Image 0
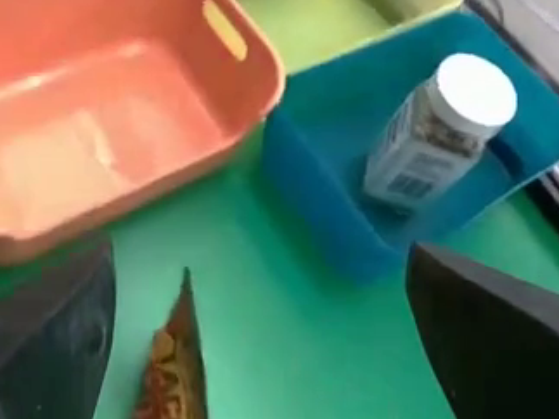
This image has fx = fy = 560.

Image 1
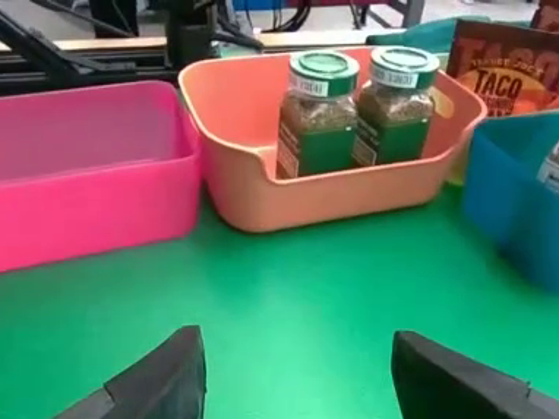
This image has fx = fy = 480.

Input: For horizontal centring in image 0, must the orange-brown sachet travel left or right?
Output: Right.
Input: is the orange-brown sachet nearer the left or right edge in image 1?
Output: Right.
